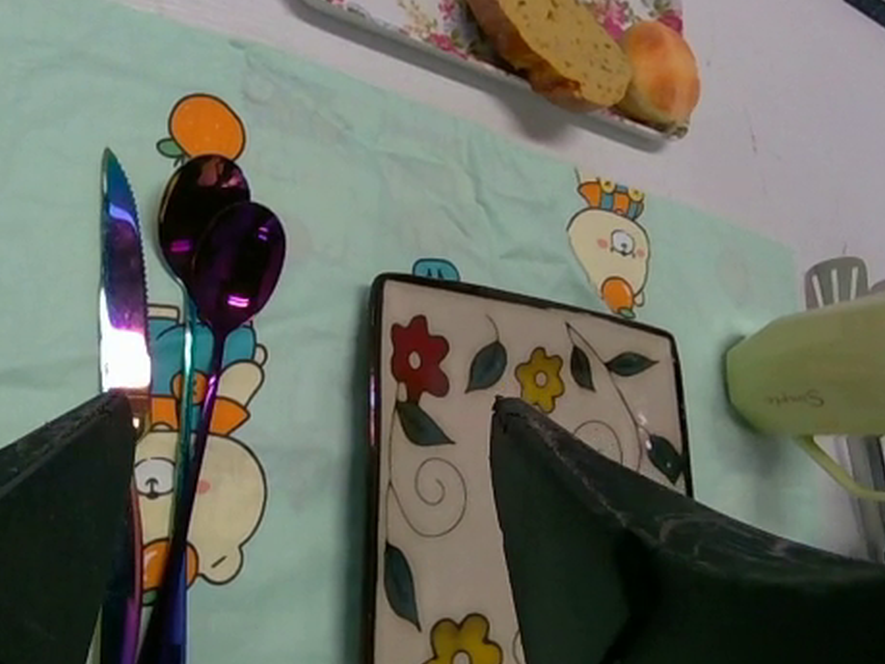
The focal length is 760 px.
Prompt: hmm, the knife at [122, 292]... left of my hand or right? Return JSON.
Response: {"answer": "left"}

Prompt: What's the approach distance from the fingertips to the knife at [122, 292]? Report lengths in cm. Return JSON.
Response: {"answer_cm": 12.2}

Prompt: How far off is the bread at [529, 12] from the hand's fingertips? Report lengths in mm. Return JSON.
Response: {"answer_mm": 340}

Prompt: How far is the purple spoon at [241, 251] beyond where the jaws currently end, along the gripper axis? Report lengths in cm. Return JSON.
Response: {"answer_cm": 13.8}

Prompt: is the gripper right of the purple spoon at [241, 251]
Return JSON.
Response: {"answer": true}

